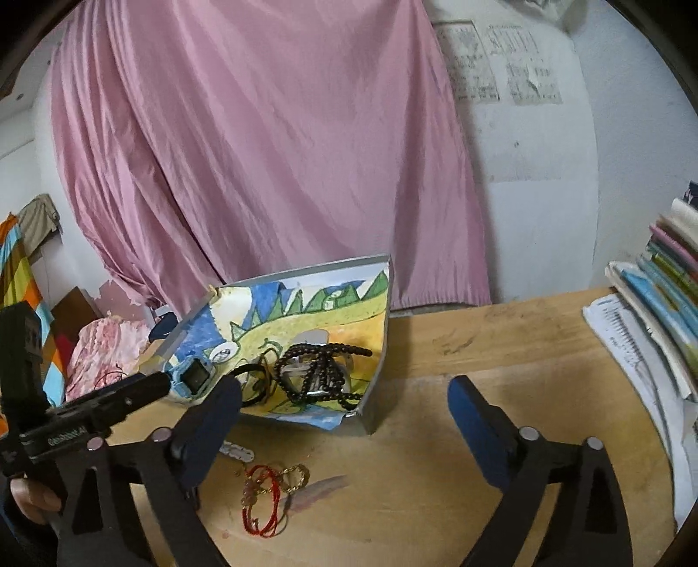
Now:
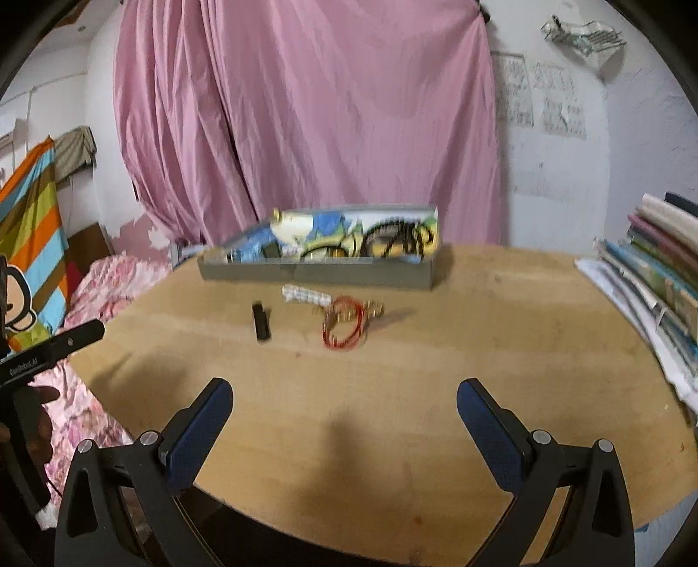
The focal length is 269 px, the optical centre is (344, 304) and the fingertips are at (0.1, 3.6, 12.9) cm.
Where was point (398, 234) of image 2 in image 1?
[312, 368]
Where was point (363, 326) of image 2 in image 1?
[283, 507]
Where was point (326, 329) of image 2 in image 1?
[245, 505]
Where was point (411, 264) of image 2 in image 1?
[327, 429]
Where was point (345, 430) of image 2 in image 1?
out of view
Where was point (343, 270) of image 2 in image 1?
[258, 419]
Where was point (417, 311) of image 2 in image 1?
[348, 479]
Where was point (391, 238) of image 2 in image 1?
[307, 371]
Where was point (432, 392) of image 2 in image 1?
out of view
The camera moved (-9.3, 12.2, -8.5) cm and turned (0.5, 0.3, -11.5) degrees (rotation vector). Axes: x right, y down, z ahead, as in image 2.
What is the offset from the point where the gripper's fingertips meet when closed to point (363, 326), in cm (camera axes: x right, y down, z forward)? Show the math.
Same point in image 1: (283, 507)
Lens distortion: too large to triangulate
Depth: about 24.3 cm
Right of the camera = (x - centre x) * depth / focal length = (363 - 344) * 24.3 / 269 = 1.7 cm
Down from the camera = (y - centre y) * depth / focal length = (326 - 304) * 24.3 / 269 = 2.0 cm
From the fingertips = (right, down, depth) - fingertips = (1.7, 2.0, 24.3) - (0.1, 3.6, 12.9) = (1.6, -1.6, 11.4) cm
Would the fingertips close on that exact spot? no
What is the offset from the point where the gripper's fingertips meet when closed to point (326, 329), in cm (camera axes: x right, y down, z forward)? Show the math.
Same point in image 1: (245, 505)
Lens distortion: too large to triangulate
Depth: about 24.4 cm
Right of the camera = (x - centre x) * depth / focal length = (326 - 344) * 24.4 / 269 = -1.6 cm
Down from the camera = (y - centre y) * depth / focal length = (329 - 304) * 24.4 / 269 = 2.3 cm
From the fingertips = (right, down, depth) - fingertips = (-1.6, 2.3, 24.4) - (0.1, 3.6, 12.9) = (-1.7, -1.3, 11.5) cm
Would the fingertips close on that exact spot? no
